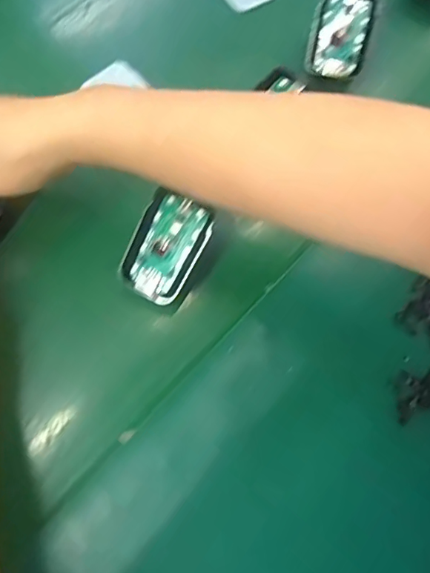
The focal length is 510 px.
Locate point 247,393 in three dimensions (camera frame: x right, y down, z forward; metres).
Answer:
(0.020, 0.068, 0.335)

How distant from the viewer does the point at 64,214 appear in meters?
0.36

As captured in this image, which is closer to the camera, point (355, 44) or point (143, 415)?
point (143, 415)

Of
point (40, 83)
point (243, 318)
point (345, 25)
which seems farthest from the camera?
point (40, 83)

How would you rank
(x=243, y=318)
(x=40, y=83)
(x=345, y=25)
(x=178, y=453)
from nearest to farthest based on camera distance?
(x=178, y=453) < (x=243, y=318) < (x=345, y=25) < (x=40, y=83)

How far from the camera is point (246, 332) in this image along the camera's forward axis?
0.34 m

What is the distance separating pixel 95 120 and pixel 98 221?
134 mm

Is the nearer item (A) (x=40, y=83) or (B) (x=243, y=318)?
(B) (x=243, y=318)

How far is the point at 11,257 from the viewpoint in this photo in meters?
0.34

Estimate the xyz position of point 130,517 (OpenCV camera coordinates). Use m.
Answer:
(-0.049, 0.132, 0.296)

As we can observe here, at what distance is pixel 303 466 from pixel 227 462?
0.05m

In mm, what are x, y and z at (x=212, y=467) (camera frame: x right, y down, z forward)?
(-2, 110, 318)

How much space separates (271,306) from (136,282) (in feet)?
0.30

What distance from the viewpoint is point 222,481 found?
31.7 cm

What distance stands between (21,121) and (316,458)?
0.26 meters

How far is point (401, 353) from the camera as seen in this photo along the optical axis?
34.0cm

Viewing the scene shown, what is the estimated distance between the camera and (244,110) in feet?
0.79

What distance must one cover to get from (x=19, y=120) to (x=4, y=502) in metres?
0.22

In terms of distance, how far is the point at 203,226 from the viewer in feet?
1.07

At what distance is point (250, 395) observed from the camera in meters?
0.34

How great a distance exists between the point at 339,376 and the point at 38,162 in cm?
22.8

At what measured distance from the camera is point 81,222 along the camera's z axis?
364 millimetres

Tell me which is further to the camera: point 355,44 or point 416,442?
point 355,44
